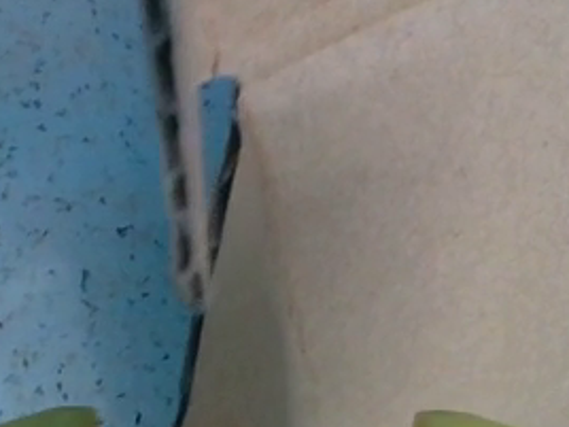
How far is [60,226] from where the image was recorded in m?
0.235

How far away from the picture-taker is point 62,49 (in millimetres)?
250

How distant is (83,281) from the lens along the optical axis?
23.3cm

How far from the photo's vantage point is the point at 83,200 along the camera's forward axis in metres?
0.240

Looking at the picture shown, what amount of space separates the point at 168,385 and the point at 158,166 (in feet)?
0.213

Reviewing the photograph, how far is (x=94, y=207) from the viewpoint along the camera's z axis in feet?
0.788

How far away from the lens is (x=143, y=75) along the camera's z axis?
259 mm

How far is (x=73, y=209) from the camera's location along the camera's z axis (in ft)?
0.779

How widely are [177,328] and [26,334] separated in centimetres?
4.3

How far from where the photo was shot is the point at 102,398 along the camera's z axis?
226 millimetres

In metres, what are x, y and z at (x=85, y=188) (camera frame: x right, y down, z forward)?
(-0.059, -0.008, 0.241)

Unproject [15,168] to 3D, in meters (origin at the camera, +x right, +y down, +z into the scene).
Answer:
(-0.077, -0.013, 0.234)

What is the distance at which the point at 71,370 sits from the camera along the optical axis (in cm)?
22.5

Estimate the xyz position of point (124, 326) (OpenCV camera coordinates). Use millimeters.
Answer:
(-45, 31, 234)
